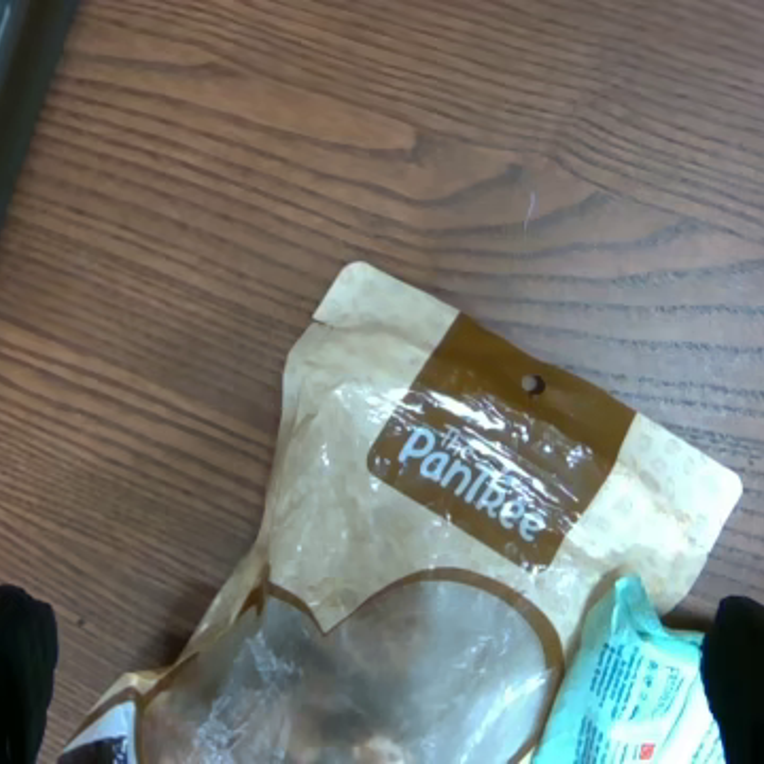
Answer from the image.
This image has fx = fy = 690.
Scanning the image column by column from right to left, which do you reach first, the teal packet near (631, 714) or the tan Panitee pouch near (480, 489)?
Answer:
The teal packet
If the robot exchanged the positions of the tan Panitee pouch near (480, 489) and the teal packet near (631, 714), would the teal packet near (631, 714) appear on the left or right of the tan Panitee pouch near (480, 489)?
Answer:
Left
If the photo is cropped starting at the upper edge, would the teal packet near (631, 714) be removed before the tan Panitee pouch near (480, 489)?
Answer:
No
